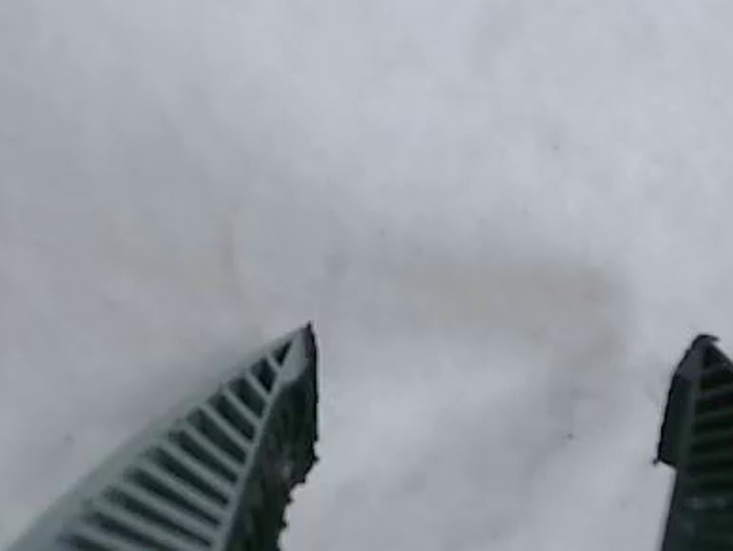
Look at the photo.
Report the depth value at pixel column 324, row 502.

~6.0 inches

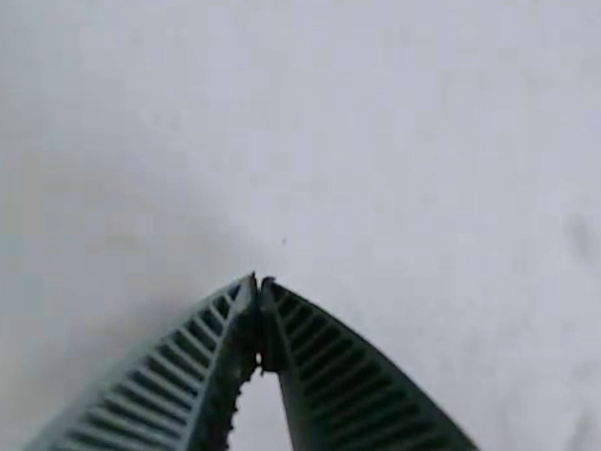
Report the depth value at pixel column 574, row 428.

~6.3 inches

